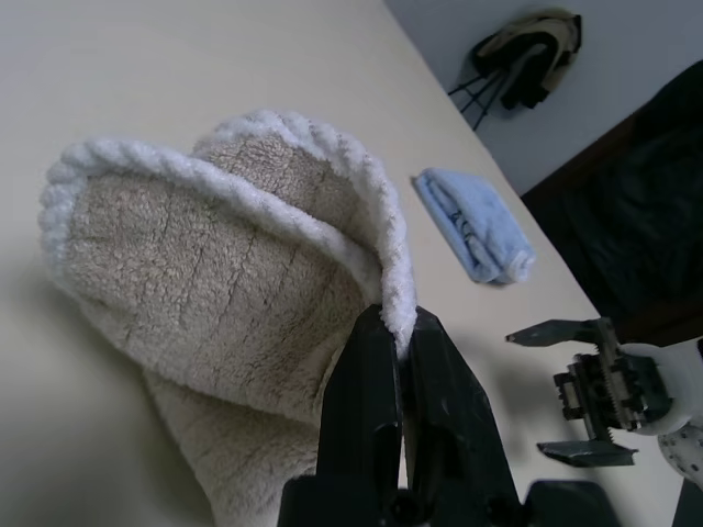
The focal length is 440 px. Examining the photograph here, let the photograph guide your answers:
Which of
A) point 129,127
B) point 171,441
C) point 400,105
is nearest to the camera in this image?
point 171,441

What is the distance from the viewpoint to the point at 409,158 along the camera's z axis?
1.818ft

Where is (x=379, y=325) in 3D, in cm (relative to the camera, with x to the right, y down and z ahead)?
(0.7, 1.4, 10.3)

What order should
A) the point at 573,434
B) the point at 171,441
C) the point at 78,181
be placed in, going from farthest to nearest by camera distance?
1. the point at 573,434
2. the point at 171,441
3. the point at 78,181

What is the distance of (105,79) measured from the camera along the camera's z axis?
0.988 feet

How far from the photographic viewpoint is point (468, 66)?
7.009 ft

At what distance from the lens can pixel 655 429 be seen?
335 mm

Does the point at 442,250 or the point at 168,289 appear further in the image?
the point at 442,250

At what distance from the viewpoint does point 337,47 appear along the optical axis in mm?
610

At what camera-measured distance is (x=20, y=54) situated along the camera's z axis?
0.268 metres

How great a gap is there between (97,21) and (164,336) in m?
0.306

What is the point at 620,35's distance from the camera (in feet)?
5.550

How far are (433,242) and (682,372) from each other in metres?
0.242

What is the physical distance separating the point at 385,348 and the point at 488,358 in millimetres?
351

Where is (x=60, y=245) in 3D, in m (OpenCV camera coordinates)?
(-0.091, -0.007, 0.136)

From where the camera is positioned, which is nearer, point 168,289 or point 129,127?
point 168,289

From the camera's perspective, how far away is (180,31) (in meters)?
0.390

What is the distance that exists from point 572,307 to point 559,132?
5.203 ft

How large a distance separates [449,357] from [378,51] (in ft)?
2.395

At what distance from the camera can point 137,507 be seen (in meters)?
0.181

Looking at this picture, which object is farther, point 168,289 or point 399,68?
point 399,68

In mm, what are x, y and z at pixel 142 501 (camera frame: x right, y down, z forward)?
(-89, 100, 183)

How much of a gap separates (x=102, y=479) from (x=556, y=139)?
2.156m
